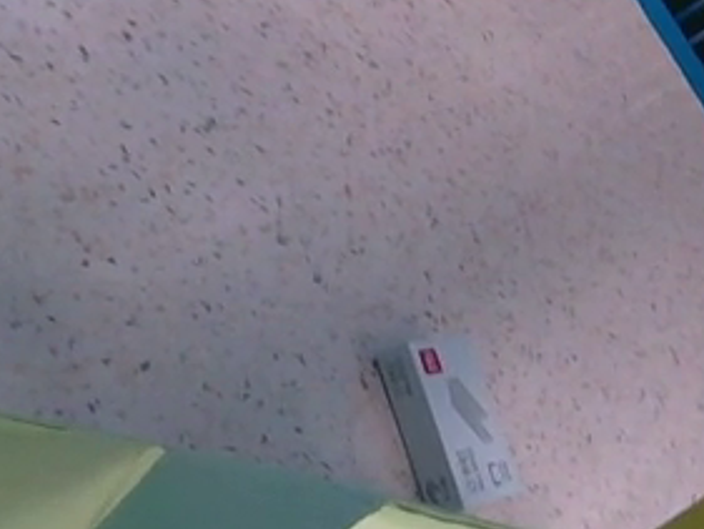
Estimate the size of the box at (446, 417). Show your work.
Real span ≈ 5.3 cm
Opposite edges: (421, 340), (475, 504)
Apparent span = √((475 - 421)² + (504 - 340)²) = 173 px
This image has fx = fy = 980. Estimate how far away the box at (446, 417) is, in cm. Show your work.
Depth = focal length × real span / apparent span = 980 × 5.3 / 173 = 30.0 cm
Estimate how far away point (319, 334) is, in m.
0.310
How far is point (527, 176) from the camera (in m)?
0.431
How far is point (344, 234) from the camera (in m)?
0.338
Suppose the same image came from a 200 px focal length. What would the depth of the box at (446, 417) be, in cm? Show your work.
Depth = focal length × real span / apparent span = 200 × 5.3 / 173 = 6.1 cm
